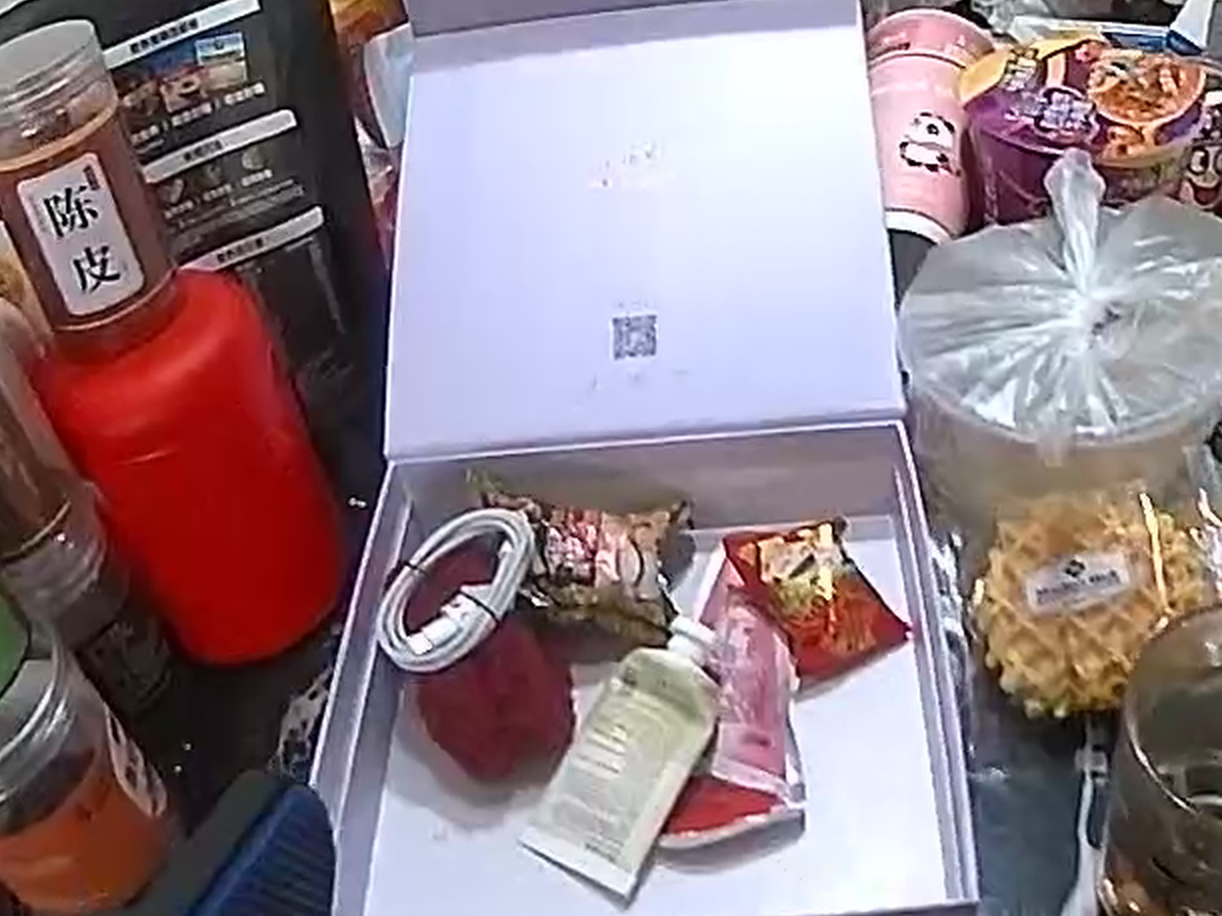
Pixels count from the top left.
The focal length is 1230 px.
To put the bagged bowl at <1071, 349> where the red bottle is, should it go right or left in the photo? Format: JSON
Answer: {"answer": "left"}
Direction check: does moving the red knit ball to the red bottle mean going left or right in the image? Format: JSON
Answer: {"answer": "left"}
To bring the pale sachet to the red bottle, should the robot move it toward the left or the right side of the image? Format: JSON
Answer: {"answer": "left"}
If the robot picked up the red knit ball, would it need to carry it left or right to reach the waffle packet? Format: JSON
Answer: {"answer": "right"}
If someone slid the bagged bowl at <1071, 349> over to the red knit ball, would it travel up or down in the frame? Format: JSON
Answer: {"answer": "down"}
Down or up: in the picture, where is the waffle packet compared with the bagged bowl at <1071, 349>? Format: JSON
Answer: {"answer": "down"}
